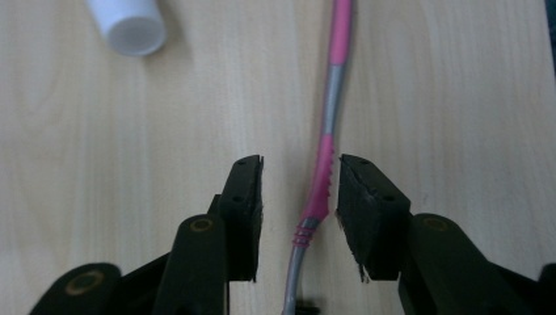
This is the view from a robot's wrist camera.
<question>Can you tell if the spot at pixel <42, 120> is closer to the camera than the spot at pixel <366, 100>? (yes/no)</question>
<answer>No</answer>
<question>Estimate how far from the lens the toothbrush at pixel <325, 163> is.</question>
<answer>Approx. 13 centimeters</answer>
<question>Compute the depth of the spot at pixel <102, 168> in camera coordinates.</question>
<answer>Approx. 15 centimeters</answer>
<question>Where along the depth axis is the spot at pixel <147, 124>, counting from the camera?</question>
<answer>Approx. 15 centimeters</answer>
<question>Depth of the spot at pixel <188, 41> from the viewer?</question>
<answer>Approx. 15 centimeters</answer>
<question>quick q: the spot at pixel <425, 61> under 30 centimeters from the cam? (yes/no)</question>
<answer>Yes</answer>
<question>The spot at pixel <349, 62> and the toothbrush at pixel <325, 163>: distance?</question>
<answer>Approx. 5 centimeters</answer>
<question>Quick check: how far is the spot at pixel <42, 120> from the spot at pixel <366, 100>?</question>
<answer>Approx. 17 centimeters</answer>
